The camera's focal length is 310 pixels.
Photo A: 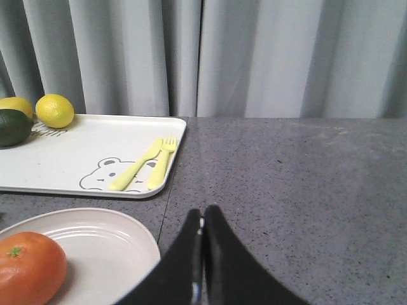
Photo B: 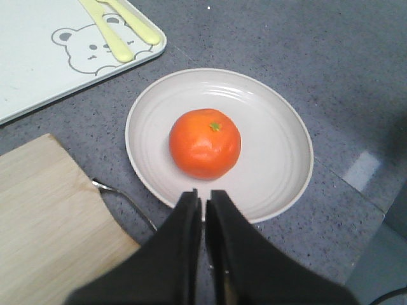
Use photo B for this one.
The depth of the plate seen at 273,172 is 34 centimeters.
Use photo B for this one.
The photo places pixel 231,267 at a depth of 7 centimeters.
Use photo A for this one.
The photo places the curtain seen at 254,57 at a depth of 66 centimeters.
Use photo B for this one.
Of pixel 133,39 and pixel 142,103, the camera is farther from pixel 133,39.
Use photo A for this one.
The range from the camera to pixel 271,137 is 60 centimeters.
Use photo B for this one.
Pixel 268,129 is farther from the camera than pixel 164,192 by 8 centimeters.
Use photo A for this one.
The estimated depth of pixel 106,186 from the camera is 45 centimeters.
